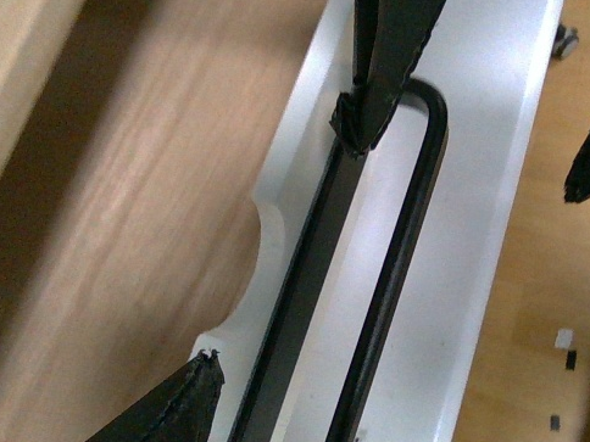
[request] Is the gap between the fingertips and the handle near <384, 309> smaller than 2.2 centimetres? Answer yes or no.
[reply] no
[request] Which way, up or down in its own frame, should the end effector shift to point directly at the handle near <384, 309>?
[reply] down
